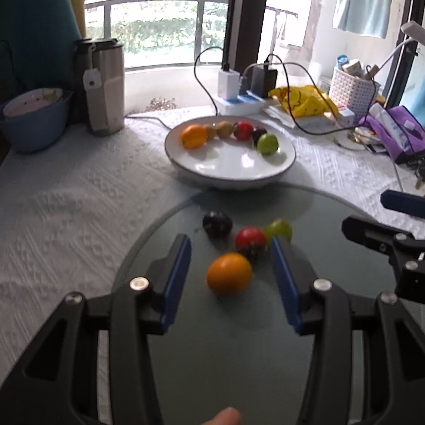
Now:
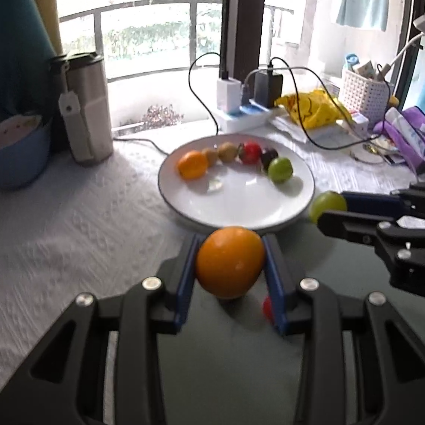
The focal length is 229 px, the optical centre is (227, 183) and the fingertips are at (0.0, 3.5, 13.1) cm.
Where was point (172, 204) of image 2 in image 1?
[176, 161]
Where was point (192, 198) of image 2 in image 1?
[192, 161]
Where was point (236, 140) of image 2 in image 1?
[232, 120]
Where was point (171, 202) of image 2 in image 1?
[176, 160]
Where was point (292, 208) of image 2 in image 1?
[274, 173]
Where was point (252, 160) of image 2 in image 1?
[245, 137]
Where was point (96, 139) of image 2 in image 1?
[111, 113]
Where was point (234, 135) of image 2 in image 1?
[231, 116]
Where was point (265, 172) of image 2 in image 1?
[255, 146]
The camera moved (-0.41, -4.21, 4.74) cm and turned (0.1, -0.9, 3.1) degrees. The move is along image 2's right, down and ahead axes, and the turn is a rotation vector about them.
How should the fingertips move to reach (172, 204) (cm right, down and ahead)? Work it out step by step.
Match in image 1: (176, 161)
Lens distortion: small
Without the rotation = (176, 161) rotated by (-0.1, 0.9, -3.1) degrees = (179, 164)
Parallax in y = 164 - 204 = -40 px
Pixels from centre = 164 - 183 = -19 px
Depth = (focal length * move down - pixels from centre * move ahead) / parallax = (229 * (-4.21) - (-19) * 4.74) / (-40) = (-964.09 - (-90.06)) / (-40) = -874.03 / (-40) = 21.9 cm
Right of the camera: about -5.5 cm
Down from the camera: about 2.0 cm
From the fingertips = (right, down, depth) - fingertips = (-5.5, 2.0, 21.9) - (0.0, 3.5, 13.1) = (-5.5, -1.5, 8.8) cm
Is that point where the fingertips would close? no
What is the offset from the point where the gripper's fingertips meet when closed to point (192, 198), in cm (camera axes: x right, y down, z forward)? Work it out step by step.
Match in image 1: (192, 161)
Lens distortion: small
Without the rotation = (192, 161) rotated by (-0.1, 0.9, -3.1) degrees = (195, 163)
Parallax in y = 163 - 198 = -35 px
Pixels from centre = 163 - 183 = -20 px
Depth = (focal length * move down - pixels from centre * move ahead) / parallax = (229 * (-4.21) - (-20) * 4.74) / (-35) = (-964.09 - (-94.8)) / (-35) = -869.29 / (-35) = 24.8 cm
Right of the camera = (x - centre x) * depth / focal length = (192 - 227) * 24.8 / 229 = -3.8 cm
Down from the camera = (y - centre y) * depth / focal length = (198 - 183) * 24.8 / 229 = 1.6 cm
From the fingertips = (right, down, depth) - fingertips = (-3.8, 1.6, 24.8) - (0.0, 3.5, 13.1) = (-3.8, -1.9, 11.7) cm
Is that point where the fingertips would close? no
